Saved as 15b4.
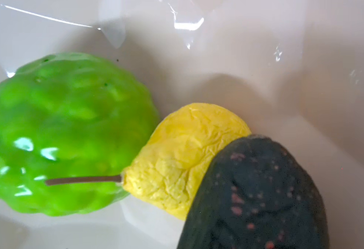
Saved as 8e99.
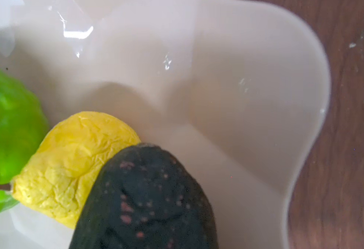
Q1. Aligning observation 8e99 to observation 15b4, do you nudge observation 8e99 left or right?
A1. right

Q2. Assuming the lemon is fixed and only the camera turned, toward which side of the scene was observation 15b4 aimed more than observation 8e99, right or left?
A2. left

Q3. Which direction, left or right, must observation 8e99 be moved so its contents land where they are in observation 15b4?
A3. right

